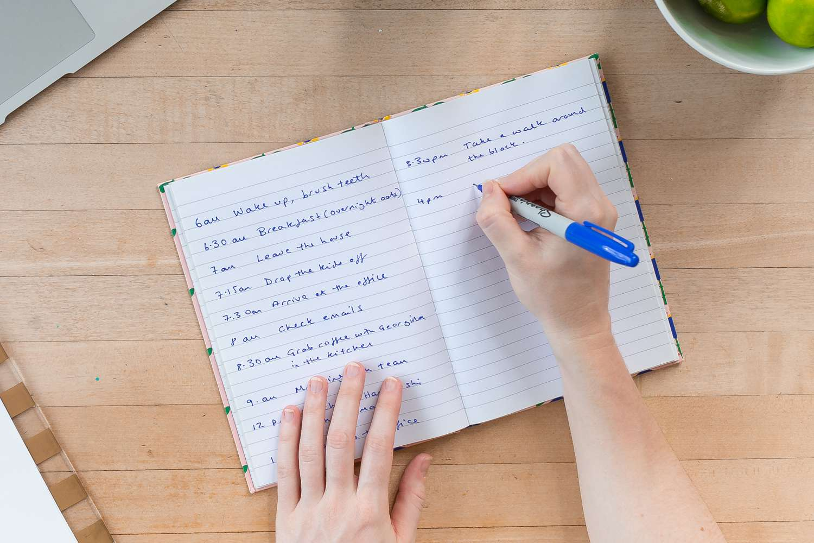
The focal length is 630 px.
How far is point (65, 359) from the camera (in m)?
0.471
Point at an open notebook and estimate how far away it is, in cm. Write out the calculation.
Location: (400, 264)
Endpoints: (200, 321), (631, 195)
Size in the image = sqrt((631 - 200)^2 + (321 - 195)^2) = 449 px
Physical size ≈ 33.2 cm
Depth = focal length * physical size / size in the image = 630 * 33.2 / 449 = 46.6 cm
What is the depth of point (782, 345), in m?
0.483
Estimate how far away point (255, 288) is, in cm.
46.6
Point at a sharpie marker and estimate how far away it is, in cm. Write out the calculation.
Location: (577, 232)
Endpoints: (478, 187), (637, 260)
Size in the image = sqrt((637 - 478)^2 + (260 - 187)^2) = 175 px
Physical size ≈ 10.0 cm
Depth = focal length * physical size / size in the image = 630 * 10.0 / 175 = 36.0 cm
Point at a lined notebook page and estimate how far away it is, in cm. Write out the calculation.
Location: (312, 288)
Endpoints: (254, 159), (398, 444)
Size in the image = sqrt((398 - 254)^2 + (444 - 159)^2) = 319 px
Physical size ≈ 23.7 cm
Depth = focal length * physical size / size in the image = 630 * 23.7 / 319 = 46.8 cm
